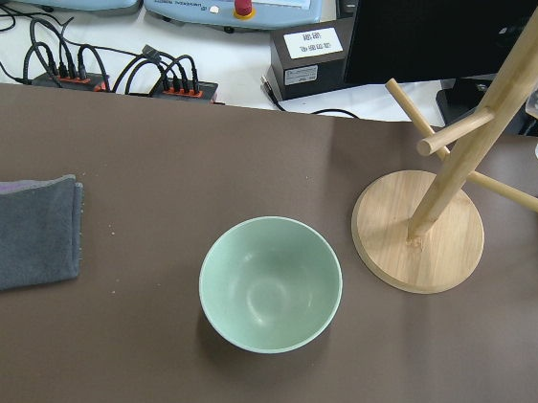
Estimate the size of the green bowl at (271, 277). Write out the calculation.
Actual size ≈ 13.2 cm
Edge pixels: (199, 284), (341, 284)
Size in the image = 341 - 199 = 142 px
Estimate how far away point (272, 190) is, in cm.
52.1
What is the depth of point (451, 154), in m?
0.37
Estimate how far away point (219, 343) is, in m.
0.45
